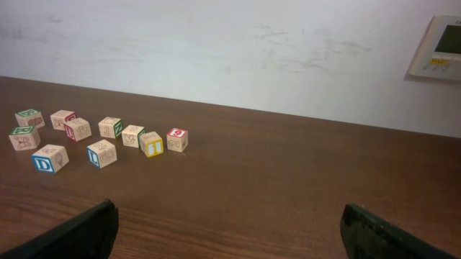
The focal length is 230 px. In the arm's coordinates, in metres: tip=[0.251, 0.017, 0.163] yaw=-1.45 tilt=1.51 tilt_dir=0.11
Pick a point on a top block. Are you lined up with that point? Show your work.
Top block: at (111, 126)
Going straight down, the gripper lands: below the picture
Offset right in the picture ≈ -0.210 m
Offset up in the picture ≈ 0.320 m
Picture right, in the arm's axes = (cos(yaw), sin(yaw)) = (cos(-1.45), sin(-1.45)) = (0.121, -0.993)
Picture up, in the arm's axes = (-sin(yaw), cos(yaw)) = (0.993, 0.121)
Move = offset right · picture right + offset up · picture up = -0.210 · (0.121, -0.993) + 0.320 · (0.993, 0.121) = (0.292, 0.247) m
New position = tip + move = (0.251, 0.017) + (0.292, 0.247) = (0.543, 0.264) m
Distance to move = √(0.292² + 0.247²) = 0.382 m
Lined up (within 0.02 m)? 0.382 ≥ 0.02, so no
